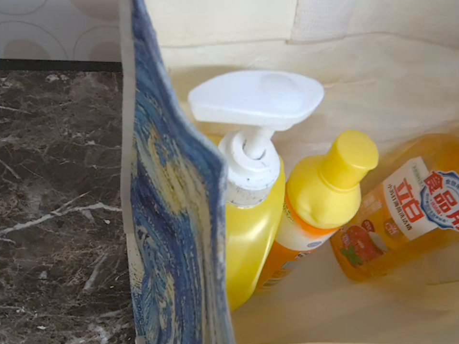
What is the length of the yellow cap at (350, 160) at its widest or tallest, whichever is longer? Reply in plain English.
Answer: I'd put the yellow cap at (350, 160) at 3.6 centimeters.
How wide is the yellow cap at (350, 160) from the gripper's point of view? Reply in plain English.
Answer: My estimate is 2.5 centimeters.
Which one is farther, camera-wise: the yellow cap at (350, 160) or the yellow dish soap bottle at (260, 100)? Reply in plain English.
Answer: It would be the yellow cap.
How far back from the lens is the big yellow bottle at (433, 194)? Reply in plain English.
Answer: It's 29.3 centimeters away.
